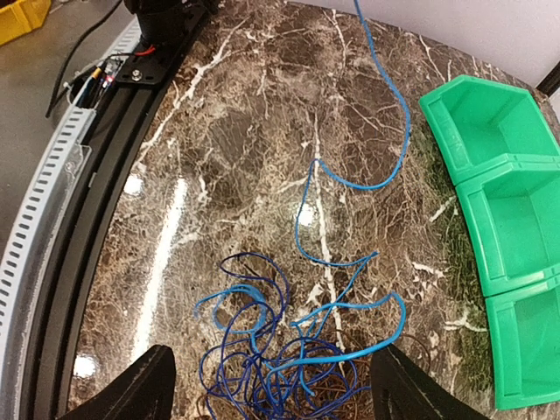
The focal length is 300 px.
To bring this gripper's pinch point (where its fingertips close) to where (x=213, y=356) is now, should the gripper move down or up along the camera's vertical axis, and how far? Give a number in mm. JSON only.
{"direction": "down", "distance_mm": 70}

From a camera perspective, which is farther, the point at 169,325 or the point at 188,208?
the point at 188,208

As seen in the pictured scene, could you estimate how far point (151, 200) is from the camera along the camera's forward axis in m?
0.275

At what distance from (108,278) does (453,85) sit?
421 mm

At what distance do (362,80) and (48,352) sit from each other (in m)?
0.477

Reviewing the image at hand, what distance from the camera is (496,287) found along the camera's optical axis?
0.226m

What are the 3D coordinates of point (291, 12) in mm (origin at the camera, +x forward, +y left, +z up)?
(414, -33, 321)

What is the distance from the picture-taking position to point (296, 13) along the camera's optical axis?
414 millimetres

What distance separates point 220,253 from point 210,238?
0.054 feet

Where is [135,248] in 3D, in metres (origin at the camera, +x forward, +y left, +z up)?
(0.256, 0.126, -0.035)

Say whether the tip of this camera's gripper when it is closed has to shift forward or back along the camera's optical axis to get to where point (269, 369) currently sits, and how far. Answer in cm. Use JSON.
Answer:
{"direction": "forward", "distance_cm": 13.3}

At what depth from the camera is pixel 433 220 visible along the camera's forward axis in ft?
0.954

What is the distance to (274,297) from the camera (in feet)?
0.823

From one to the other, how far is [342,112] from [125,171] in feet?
0.827

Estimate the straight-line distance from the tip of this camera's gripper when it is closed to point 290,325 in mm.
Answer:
157

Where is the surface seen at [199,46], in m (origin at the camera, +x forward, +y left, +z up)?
(0.364, 0.100, 0.226)

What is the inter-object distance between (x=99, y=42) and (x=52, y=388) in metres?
0.463

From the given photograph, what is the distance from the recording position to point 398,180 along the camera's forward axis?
30.6 cm

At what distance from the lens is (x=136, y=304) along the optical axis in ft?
0.779

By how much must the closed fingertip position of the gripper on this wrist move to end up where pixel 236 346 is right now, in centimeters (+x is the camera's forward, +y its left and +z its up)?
(13.9, 3.0, -6.2)

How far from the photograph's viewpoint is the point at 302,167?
301 millimetres

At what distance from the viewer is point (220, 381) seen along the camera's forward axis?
22.0cm

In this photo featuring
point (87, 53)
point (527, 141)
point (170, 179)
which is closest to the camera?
point (170, 179)

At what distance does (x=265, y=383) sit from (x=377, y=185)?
8.67 inches

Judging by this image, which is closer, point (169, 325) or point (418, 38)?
point (169, 325)

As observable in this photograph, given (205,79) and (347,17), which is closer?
(205,79)

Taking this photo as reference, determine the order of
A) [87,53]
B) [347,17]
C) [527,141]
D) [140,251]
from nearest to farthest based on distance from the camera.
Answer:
[140,251], [527,141], [87,53], [347,17]
